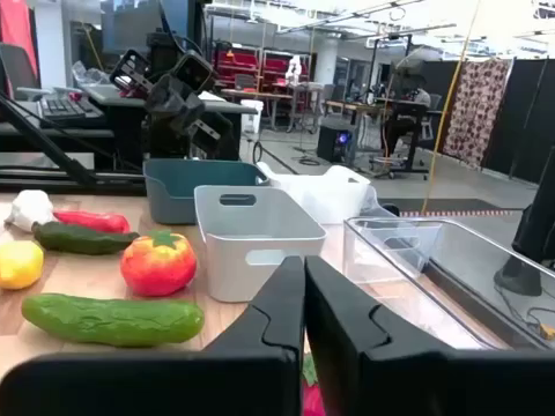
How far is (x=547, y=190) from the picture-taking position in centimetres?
234.9

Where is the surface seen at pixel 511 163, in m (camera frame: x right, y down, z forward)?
(2.847, -0.541, 4.654)

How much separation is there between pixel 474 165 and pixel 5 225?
550.2cm

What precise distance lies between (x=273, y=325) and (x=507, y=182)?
5911mm

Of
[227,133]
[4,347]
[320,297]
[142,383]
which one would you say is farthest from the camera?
[227,133]

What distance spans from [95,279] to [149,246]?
0.080 metres

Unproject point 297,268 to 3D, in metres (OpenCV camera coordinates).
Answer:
(0.005, 0.015, 0.095)

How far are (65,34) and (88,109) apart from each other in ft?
11.620

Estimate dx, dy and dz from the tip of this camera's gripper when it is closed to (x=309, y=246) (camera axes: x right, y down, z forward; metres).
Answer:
(0.027, 0.024, 0.305)

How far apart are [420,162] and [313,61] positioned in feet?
6.225

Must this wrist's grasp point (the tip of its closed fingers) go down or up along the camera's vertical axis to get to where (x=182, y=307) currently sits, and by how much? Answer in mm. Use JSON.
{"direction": "down", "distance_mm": 68}

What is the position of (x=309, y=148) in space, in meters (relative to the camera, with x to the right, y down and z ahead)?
(0.383, -0.724, 4.627)

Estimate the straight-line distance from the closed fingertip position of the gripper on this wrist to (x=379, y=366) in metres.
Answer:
0.056

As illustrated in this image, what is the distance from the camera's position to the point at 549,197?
2348 mm

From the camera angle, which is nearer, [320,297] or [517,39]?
[320,297]

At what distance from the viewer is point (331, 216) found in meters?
0.691

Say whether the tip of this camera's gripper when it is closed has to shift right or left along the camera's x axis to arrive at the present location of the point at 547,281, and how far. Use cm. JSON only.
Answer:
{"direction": "right", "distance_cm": 25.1}

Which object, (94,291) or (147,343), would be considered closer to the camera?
(147,343)

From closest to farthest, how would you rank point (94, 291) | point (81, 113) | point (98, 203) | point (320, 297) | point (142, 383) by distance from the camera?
1. point (142, 383)
2. point (320, 297)
3. point (94, 291)
4. point (98, 203)
5. point (81, 113)

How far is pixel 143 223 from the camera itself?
597 millimetres

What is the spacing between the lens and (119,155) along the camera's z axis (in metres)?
1.078

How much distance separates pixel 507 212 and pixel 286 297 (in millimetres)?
4549

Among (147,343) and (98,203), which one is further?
(98,203)

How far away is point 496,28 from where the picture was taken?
174.33 inches

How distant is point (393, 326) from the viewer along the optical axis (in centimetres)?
6.7

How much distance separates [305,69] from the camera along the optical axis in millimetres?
4962

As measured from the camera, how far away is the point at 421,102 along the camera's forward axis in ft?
13.957
